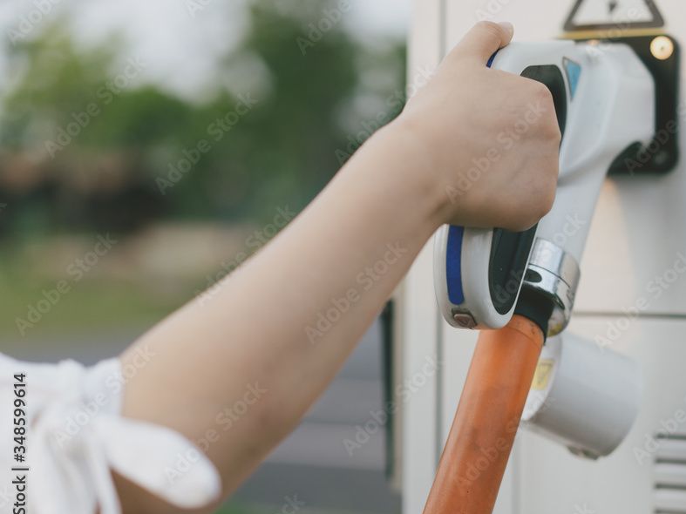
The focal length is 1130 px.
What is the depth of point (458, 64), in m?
0.462
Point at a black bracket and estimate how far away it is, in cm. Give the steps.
Pixel: (663, 106)
Endpoints: (651, 172), (662, 35)
Apparent span = sqrt((662 - 651)^2 + (172 - 35)^2) = 137 px
Real span: about 7.8 cm
Depth = focal length * real span / apparent span = 1130 * 7.8 / 137 = 64.3 cm
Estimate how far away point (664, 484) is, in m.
0.660
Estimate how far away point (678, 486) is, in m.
0.656
